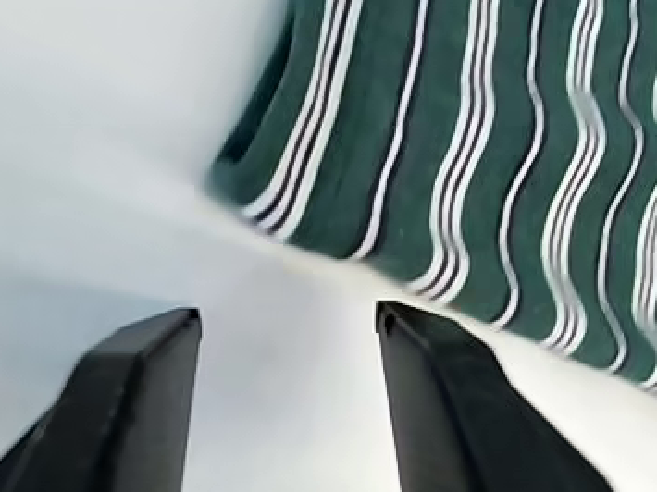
Prompt: Which lies at a shorter distance from the camera: pixel (147, 47) or pixel (546, 289)? Reply in plain English.
Response: Pixel (147, 47) sits closer.

Prompt: Please report the distance between the lens and pixel (450, 124). No need to be exact. Reply in plain English.
Response: About 6 in.

Prompt: closer one? pixel (465, 265) / pixel (110, 295)
Reply in plain English.
Response: Pixel (110, 295).

Prompt: Which one's nearer, pixel (56, 213) or pixel (417, 19)? Reply in plain English.
Response: Pixel (56, 213), by the look of it.

Prompt: Find the distance between pixel (110, 295) and pixel (450, 124). No need to be exact. Reply in plain English.
Response: I get 4 in.

Prompt: distance from pixel (417, 19) to pixel (546, 289)? No need to be exact. Reply in plain English.
Response: Best guess: 3 in.

